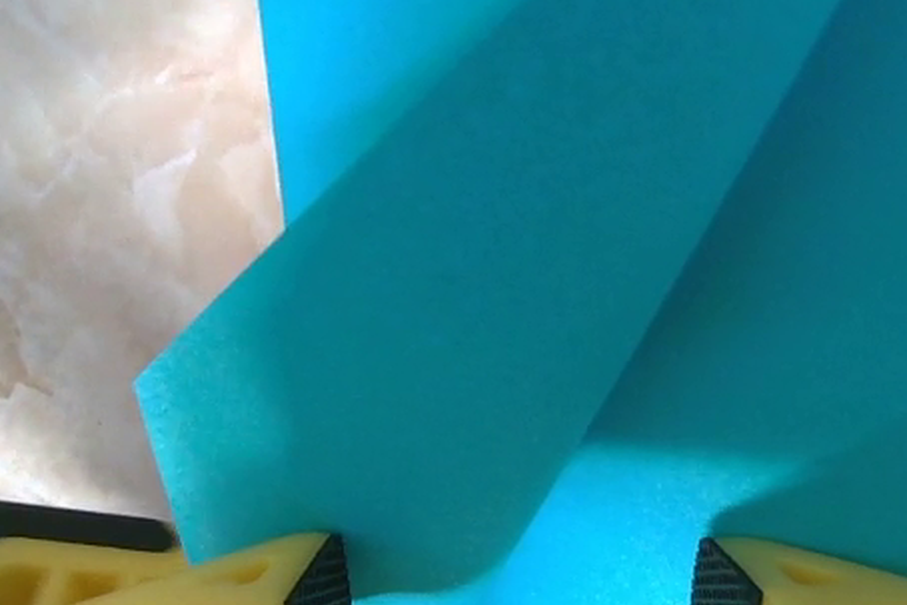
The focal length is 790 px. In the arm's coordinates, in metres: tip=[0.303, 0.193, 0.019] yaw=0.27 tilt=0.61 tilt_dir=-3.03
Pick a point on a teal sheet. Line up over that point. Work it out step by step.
Teal sheet: at (880, 370)
Going straight down, the gripper lands at: (573, 525)
Gap right in the image ≈ 0.032 m
Gap up in the image ≈ 0.030 m
Image right, in the arm's axes = (cos(yaw), sin(yaw)) = (cos(0.27), sin(0.27)) = (0.964, 0.267)
Image up, in the arm's axes = (-sin(yaw), cos(yaw)) = (-0.267, 0.964)
Move = gap right × image right + gap up × image up = 0.032 × (0.964, 0.267) + 0.030 × (-0.267, 0.964) = (0.023, 0.037) m
Goal = tip + move = (0.303, 0.193) + (0.023, 0.037) = (0.326, 0.230) m
Length of the move = √(0.023² + 0.037²) = 0.044 m
Lined up to begin with (within 0.02 m)? 0.044 ≥ 0.02, so no
